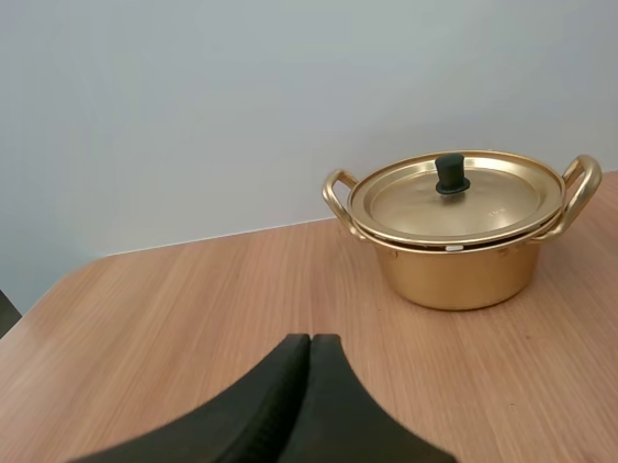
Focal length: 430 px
In the image, which direction should the shiny gold metal lid be nudged to increase its distance from the handle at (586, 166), right or left?
left
Suppose a bug flipped the camera feed horizontally. Would the handle then show up to the right or left of the shiny gold metal lid?
left
If this image were displayed normally, would the pot at (457, 223) show up on the right or left half?
right
